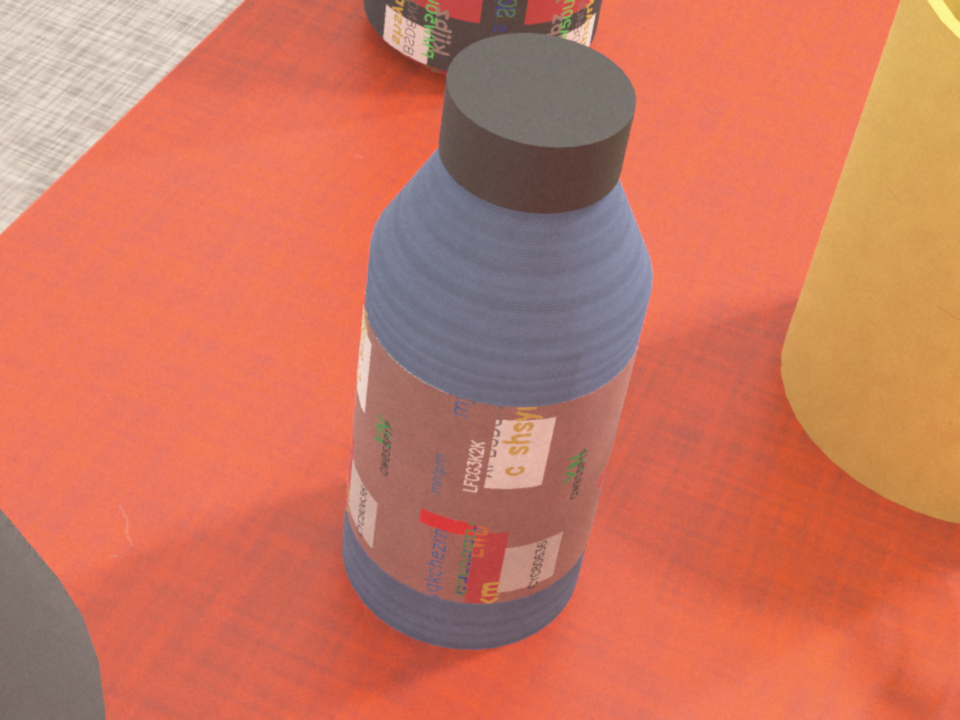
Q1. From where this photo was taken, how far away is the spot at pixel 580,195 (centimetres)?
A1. About 26.0 cm from the camera.

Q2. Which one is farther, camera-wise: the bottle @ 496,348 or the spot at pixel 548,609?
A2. The spot at pixel 548,609, it's more distant.

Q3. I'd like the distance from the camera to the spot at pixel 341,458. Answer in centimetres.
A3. It's 35.6 cm away.

